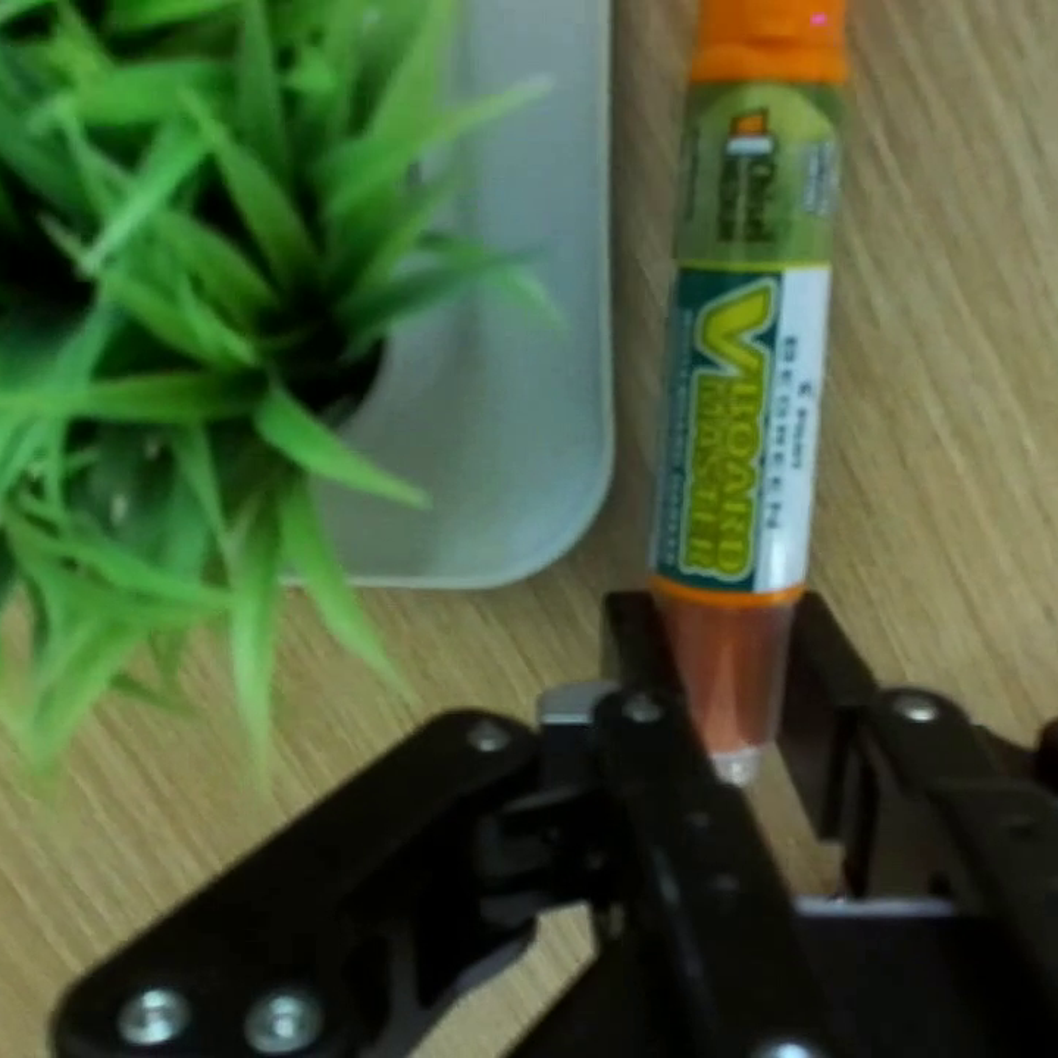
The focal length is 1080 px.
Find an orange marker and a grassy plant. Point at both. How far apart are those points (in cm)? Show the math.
Orange marker: at (758, 193), depth ≈ 13.6 cm
Grassy plant: at (21, 384), depth ≈ 10.5 cm
Offset in the image plane ≈ 8.3 cm
Depth offset = 13.6 - 10.5 = 3.1 cm
Distance = √(offset in the image plane² + depth offset²) = √(8.3² + 3.1²) = 8.9 cm
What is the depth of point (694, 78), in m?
0.14
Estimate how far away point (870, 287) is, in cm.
15.7
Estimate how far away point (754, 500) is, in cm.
14.6
